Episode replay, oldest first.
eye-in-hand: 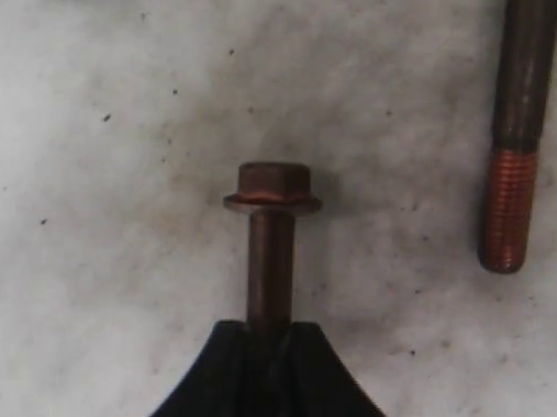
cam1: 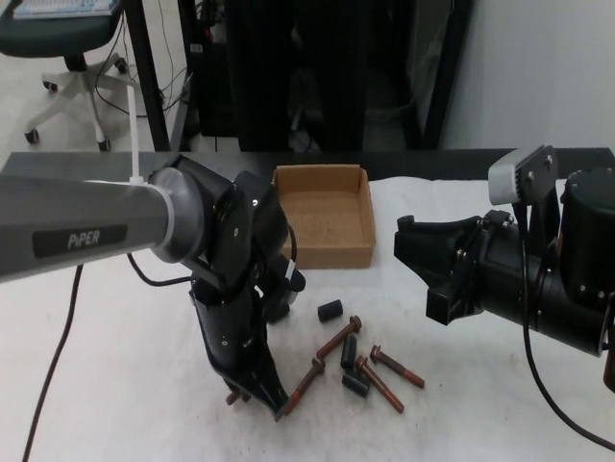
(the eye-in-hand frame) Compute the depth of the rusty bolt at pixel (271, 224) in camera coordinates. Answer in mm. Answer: About 106mm
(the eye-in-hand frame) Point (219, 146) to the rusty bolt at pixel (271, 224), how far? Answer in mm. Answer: About 25mm
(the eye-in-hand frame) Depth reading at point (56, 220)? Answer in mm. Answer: About 124mm
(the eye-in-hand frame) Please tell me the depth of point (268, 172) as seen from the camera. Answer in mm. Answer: About 104mm
